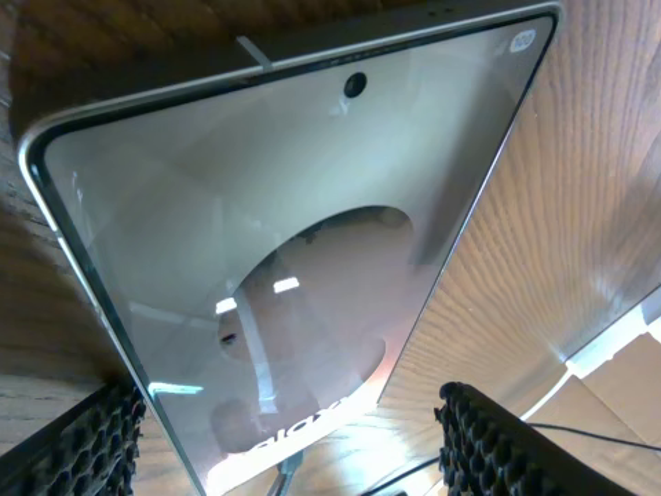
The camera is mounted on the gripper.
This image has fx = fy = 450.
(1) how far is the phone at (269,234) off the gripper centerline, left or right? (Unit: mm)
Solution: Left: 4 mm.
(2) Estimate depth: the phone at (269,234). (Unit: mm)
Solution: Approx. 70 mm.
